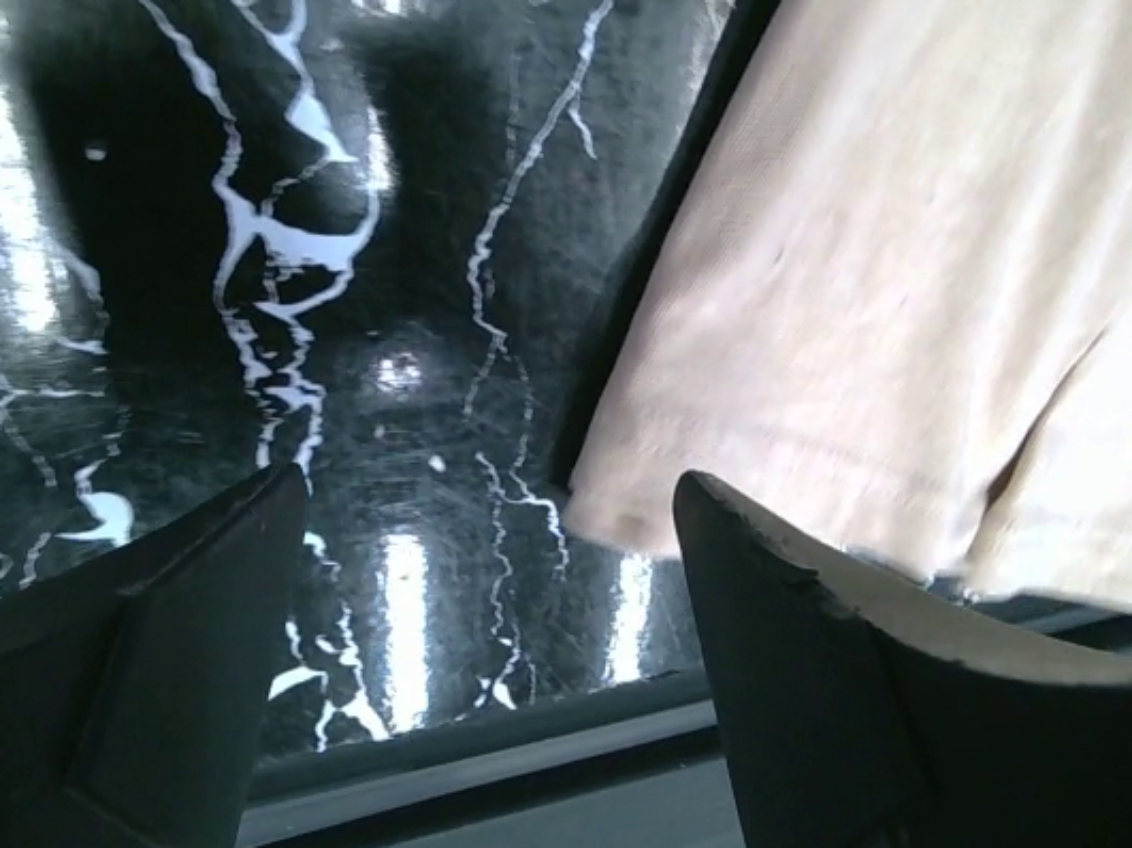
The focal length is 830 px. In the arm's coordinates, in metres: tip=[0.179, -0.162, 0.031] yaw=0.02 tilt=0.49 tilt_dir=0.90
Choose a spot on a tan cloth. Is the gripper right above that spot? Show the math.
Tan cloth: pixel (915, 282)
Going straight down, the gripper lands at: (452, 421)
Error right in the picture ~ 0.107 m
Error up in the picture ~ 0.020 m
Picture right, in the arm's axes = (cos(yaw), sin(yaw)) = (cos(0.02), sin(0.02)) = (1.000, 0.020)
Picture up, in the arm's axes = (-sin(yaw), cos(yaw)) = (-0.020, 1.000)
Move = error right * picture right + error up * picture up = 0.107 * (1.000, 0.020) + 0.020 * (-0.020, 1.000) = (0.107, 0.022) m
New position = tip + move = (0.179, -0.162) + (0.107, 0.022) = (0.286, -0.140) m
Length of the move = sqrt(0.107**2 + 0.022**2) = 0.109 m
Lined up (within 0.02 m)? 0.109 >= 0.02, so no
